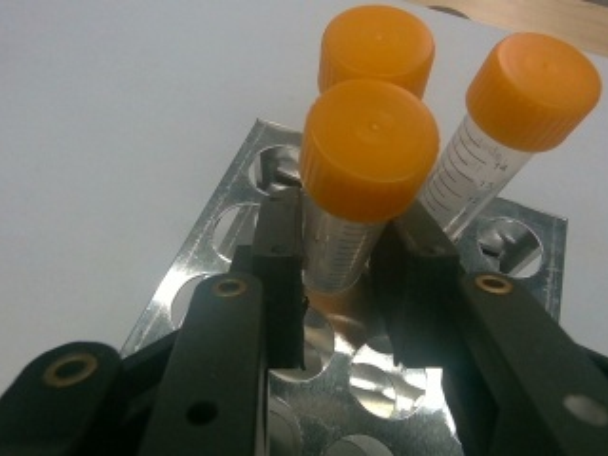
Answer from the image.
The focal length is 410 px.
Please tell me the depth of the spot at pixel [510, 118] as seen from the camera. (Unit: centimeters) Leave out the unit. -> 7.4
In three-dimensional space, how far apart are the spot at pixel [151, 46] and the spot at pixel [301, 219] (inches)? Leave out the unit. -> 8.8
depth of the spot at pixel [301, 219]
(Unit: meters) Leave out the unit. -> 0.088
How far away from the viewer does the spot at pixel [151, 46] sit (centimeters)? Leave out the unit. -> 25.7
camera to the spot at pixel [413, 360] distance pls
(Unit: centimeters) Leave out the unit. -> 8.6
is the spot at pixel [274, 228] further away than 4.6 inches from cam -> nope
